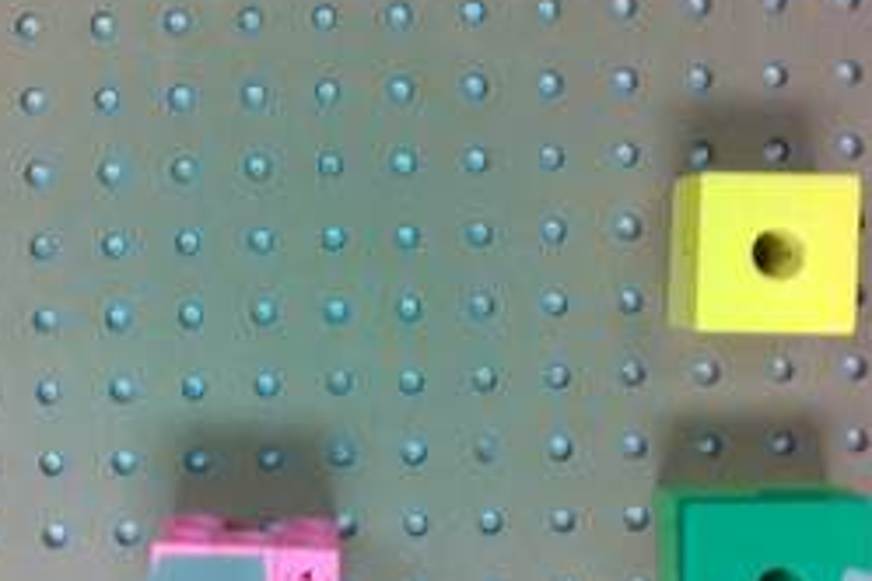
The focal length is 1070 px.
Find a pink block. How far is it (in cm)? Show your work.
Position in the image: (306, 551)
Edge pixels: (278, 565), (337, 565)
Apparent size = 337 - 278 = 59 px
Real size: about 1.9 cm
Distance from the camera = focal length * real size / apparent size = 1070 * 1.9 / 59 = 34.5 cm
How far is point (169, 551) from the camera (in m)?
0.335
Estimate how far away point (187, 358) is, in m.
0.373
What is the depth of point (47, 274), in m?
0.372
